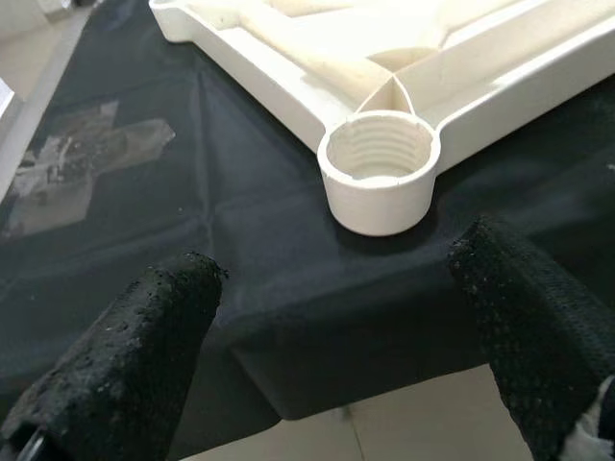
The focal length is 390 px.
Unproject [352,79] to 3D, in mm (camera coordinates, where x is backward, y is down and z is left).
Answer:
(-258, -101, -27)

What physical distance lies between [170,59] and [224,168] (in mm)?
198

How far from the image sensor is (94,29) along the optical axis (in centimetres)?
47.4

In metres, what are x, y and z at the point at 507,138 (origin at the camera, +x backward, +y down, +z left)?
(-0.217, -0.052, -0.109)

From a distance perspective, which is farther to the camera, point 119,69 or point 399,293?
point 119,69

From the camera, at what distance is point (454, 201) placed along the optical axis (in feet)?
0.64

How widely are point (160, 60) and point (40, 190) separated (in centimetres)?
18.0

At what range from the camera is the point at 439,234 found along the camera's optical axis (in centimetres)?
18.5

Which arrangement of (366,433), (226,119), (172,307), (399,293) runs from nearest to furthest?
1. (172,307)
2. (399,293)
3. (226,119)
4. (366,433)

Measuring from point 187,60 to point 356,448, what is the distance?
2.460 feet

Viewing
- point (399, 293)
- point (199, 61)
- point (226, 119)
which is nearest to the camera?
point (399, 293)

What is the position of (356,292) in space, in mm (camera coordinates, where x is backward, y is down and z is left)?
(-175, 27, -20)

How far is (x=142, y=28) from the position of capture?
0.44 m

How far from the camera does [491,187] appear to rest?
19.6 cm

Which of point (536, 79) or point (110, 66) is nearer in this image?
point (536, 79)

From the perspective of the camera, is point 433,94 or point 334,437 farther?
point 334,437

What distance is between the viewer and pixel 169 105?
316 mm

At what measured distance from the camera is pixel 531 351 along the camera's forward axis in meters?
0.07

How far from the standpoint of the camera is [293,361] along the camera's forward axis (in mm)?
183

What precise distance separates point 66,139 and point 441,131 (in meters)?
0.29

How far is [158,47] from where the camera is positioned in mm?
401

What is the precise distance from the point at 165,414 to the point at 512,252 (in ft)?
0.24

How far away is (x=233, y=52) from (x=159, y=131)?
8.3 cm
